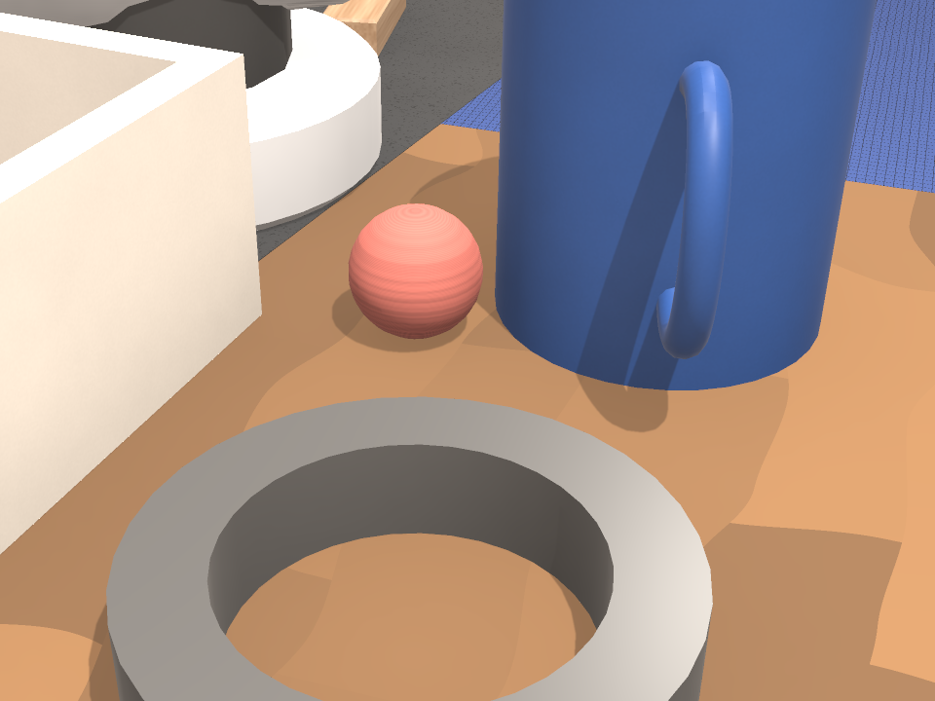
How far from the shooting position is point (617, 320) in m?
0.351

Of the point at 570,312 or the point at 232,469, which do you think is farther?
the point at 570,312

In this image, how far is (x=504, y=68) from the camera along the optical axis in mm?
355

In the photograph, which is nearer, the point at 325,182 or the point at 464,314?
the point at 464,314

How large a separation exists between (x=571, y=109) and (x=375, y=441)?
3.72 inches

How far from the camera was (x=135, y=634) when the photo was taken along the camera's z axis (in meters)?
0.246

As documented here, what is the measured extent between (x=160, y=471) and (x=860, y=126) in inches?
89.44

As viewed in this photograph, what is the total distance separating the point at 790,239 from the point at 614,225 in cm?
4.5

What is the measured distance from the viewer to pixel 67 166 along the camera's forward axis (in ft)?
0.959

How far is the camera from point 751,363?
0.360 m

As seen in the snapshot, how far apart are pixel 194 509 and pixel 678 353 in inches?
4.59

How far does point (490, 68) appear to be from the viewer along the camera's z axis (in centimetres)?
55.3

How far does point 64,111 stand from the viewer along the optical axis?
0.365 m

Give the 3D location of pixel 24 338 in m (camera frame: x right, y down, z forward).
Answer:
(-0.092, -0.003, 0.291)

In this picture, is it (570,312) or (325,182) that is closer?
(570,312)

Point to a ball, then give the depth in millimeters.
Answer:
[415, 271], 355 millimeters

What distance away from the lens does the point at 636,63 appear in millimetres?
316

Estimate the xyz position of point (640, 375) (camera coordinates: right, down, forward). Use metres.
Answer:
(0.044, 0.006, 0.357)
